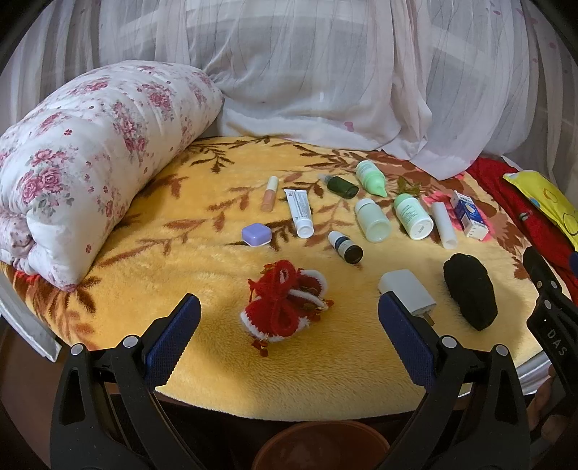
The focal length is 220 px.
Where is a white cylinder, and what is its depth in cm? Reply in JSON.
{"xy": [444, 225], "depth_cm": 31.3}
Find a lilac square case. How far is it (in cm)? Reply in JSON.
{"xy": [257, 234], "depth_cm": 26.9}
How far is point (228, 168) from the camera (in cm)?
44.5
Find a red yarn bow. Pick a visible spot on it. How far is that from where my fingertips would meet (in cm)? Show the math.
Where the fingertips would meet: pixel (290, 292), depth: about 13.1 cm
Red yarn bow: pixel (285, 307), depth: about 15.1 cm
Forward = object depth - fingertip depth = 15.1 - 13.1 = 2.0 cm
Right of the fingertips: about -0.3 cm
Down from the fingertips: about 1.7 cm
Straight-line distance = sqrt(forward^2 + right^2 + down^2) = sqrt(2.0^2 + (-0.3)^2 + 1.7^2) = 2.6 cm
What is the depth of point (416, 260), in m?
0.272
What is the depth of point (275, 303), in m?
0.155
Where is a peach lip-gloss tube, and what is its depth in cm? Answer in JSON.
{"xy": [270, 193], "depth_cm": 34.4}
